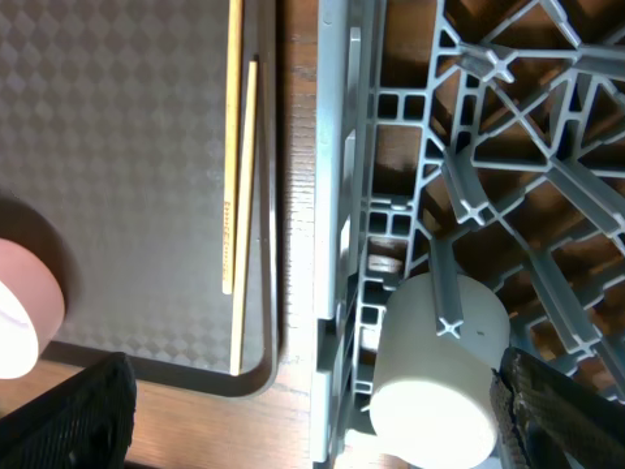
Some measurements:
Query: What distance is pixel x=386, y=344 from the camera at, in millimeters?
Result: Roughly 227 mm from the viewpoint.
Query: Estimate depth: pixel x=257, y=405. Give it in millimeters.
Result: 367 mm.
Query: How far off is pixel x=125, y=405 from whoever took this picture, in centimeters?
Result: Around 9.1 cm.
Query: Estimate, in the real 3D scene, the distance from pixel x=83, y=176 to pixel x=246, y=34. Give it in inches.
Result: That's roughly 6.3 in.
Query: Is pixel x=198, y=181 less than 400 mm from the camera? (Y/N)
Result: Y
